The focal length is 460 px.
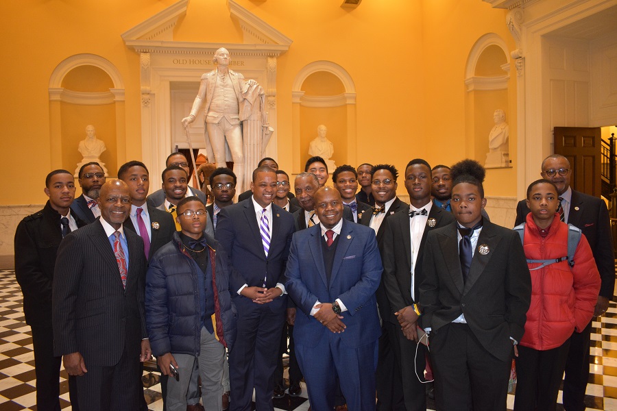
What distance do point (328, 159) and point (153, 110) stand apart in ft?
15.5

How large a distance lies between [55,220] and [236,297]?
4.53 ft

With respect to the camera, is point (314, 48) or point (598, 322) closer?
point (598, 322)

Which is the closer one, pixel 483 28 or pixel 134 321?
pixel 134 321

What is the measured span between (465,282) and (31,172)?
37.6 ft

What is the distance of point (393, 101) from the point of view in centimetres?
1272

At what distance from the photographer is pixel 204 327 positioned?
300cm

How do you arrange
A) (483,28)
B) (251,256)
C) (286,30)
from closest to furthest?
(251,256) < (483,28) < (286,30)

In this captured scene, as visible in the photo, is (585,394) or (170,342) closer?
(170,342)

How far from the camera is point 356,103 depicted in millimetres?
12594

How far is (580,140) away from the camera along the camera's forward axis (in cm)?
813

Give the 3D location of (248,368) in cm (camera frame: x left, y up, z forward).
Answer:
(43, -117, 327)

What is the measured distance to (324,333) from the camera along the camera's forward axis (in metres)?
3.05

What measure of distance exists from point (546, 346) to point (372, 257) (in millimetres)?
1173

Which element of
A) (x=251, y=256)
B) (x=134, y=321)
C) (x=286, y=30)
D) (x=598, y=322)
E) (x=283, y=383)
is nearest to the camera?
(x=134, y=321)

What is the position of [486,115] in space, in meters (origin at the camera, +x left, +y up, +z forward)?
(-4.19, 2.12, 10.74)

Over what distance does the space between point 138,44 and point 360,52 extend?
18.8 feet

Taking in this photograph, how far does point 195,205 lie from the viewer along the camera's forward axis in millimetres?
3021

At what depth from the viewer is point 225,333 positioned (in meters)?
3.03

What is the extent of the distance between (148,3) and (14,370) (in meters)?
9.71

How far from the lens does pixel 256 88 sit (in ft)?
20.9

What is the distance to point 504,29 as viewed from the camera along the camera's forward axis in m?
9.31

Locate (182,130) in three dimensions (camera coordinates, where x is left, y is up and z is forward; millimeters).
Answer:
(3432, 2037, 12367)
